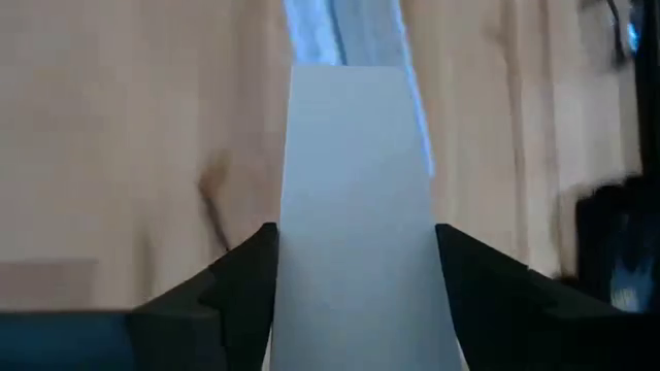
Query: Which of these two is further from the camera: the flat white cover strip located at (356,207), the surface at (59,303)? Return JSON.
Result: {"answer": "surface at (59,303)"}
Query: How much distance separates the camera from the surface at (521,273) in centimeters? Return JSON.
Result: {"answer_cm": 7.2}
